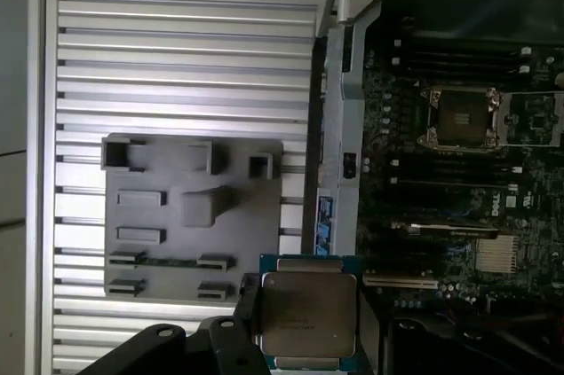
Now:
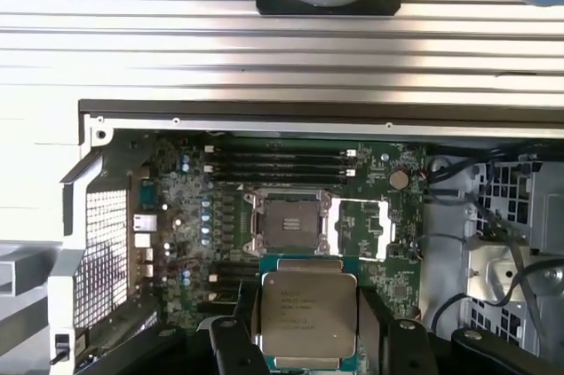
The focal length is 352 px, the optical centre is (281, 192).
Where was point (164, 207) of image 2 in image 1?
hidden
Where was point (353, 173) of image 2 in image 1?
[527, 69]
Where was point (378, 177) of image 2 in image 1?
[542, 79]
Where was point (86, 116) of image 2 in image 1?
out of view
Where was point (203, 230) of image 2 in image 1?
[384, 121]
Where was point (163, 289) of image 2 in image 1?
hidden
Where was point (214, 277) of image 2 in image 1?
[396, 162]
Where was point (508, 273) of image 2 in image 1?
out of view
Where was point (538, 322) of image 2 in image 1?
out of view
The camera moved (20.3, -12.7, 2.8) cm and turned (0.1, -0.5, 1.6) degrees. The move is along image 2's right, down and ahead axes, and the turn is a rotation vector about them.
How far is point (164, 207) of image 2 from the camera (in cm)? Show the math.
In image 1: hidden, so can't triangulate
Estimated depth ~ 36.8 cm
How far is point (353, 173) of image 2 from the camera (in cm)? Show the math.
In image 1: (527, 69)
Lens distortion: small
With the camera's turn undone = (527, 69) rotated by (-0.1, 0.5, -1.6) degrees = (528, 62)
Parallax in x = 528 - 353 = 175 px
Pixels from centre = 528 - 281 = 247 px
Depth = (focal length * move right - pixels from centre * move ahead) / parallax = (352 * 20.3 - 247 * 2.8) / 175 = (7145.6 - 691.6) / 175 = 6454 / 175 = 36.9 cm
